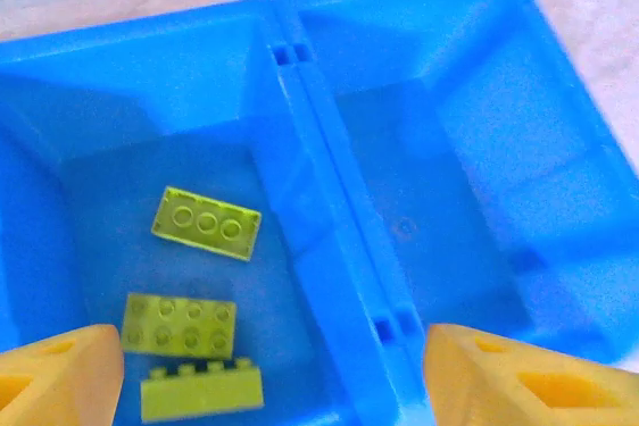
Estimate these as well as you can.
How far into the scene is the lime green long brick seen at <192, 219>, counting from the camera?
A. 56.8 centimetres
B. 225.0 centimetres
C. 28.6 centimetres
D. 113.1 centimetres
C. 28.6 centimetres

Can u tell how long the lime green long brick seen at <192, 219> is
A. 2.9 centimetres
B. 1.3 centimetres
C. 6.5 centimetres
C. 6.5 centimetres

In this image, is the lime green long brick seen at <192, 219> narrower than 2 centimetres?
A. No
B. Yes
A. No

